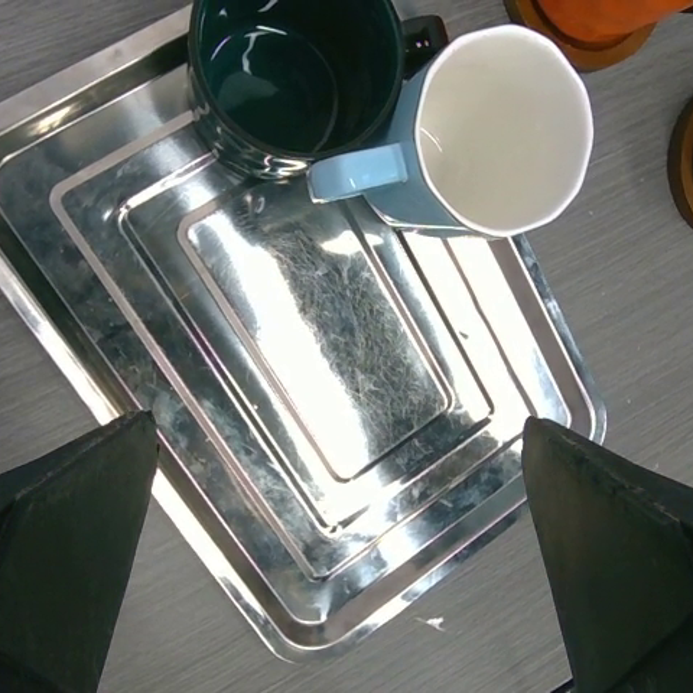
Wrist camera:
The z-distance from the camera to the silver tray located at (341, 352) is 362 millimeters.
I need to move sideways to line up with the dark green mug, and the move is 20 millimeters to the left.
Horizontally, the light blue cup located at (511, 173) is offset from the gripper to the right.
